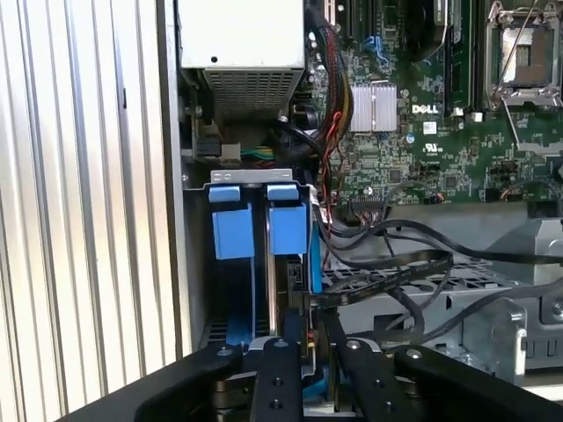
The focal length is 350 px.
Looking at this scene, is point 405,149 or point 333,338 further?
point 405,149

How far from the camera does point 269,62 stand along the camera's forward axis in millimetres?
175

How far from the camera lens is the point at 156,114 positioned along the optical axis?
328 millimetres

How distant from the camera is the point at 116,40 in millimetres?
318

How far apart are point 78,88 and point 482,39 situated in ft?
1.25

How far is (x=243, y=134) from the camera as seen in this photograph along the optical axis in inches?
12.32

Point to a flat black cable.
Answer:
(394, 283)

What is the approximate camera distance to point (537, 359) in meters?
0.28

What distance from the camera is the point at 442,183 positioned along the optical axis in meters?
0.34

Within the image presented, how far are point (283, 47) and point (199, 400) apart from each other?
16.0 cm

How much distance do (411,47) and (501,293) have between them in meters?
0.21

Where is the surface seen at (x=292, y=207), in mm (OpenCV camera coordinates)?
(6, -4, 191)

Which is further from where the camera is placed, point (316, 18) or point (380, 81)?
point (380, 81)

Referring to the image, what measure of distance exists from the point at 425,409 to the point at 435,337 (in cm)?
19.3

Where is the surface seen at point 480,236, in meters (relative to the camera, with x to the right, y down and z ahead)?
(0.211, 0.021, 0.365)

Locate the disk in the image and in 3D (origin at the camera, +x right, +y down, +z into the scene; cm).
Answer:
(283, 263), at (0.2, 2.7, 20.0)

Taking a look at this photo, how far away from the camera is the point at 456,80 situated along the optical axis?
31.8 centimetres

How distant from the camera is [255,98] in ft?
0.78

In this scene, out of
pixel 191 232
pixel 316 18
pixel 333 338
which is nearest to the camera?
pixel 333 338
